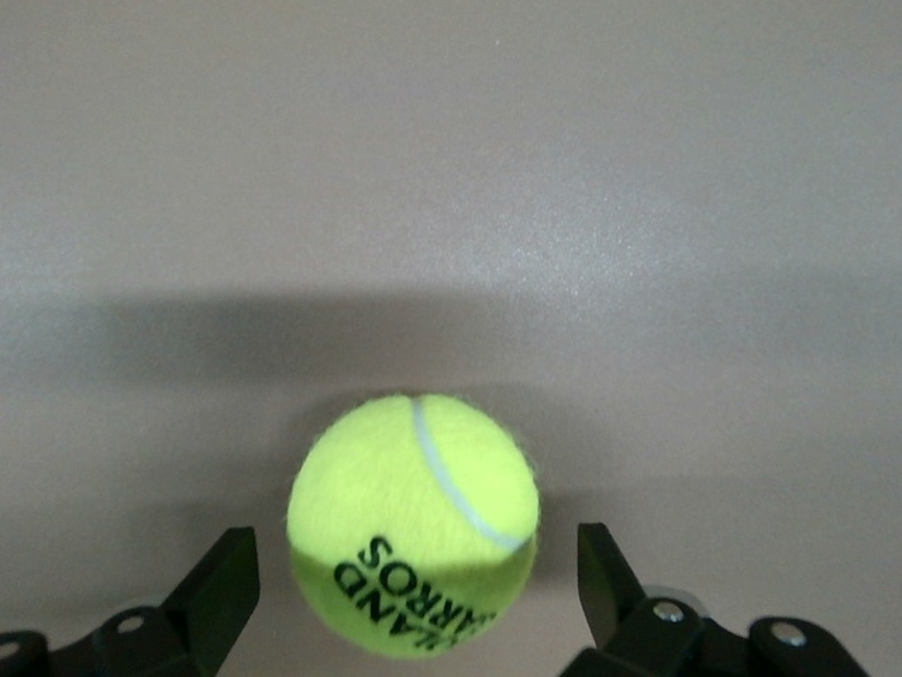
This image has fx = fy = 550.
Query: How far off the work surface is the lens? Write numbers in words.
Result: One hundred eighty millimetres.
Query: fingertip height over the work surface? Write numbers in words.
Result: Twenty millimetres.
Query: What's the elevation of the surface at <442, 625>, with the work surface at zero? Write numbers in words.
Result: Fifty-three millimetres.
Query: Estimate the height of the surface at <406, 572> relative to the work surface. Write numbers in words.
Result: Fifty-seven millimetres.
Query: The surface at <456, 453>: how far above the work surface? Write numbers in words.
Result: Forty-three millimetres.
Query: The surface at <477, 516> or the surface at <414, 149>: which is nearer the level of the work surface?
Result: The surface at <414, 149>.
